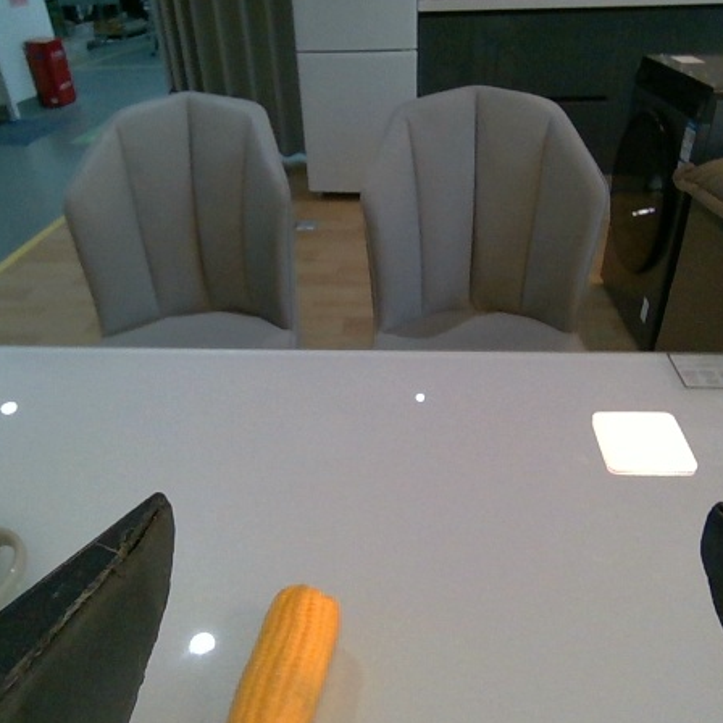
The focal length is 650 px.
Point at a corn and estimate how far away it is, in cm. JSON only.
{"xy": [284, 672], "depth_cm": 38.5}
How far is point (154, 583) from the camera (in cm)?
9.1
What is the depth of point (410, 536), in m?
0.551
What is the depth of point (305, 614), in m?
0.418
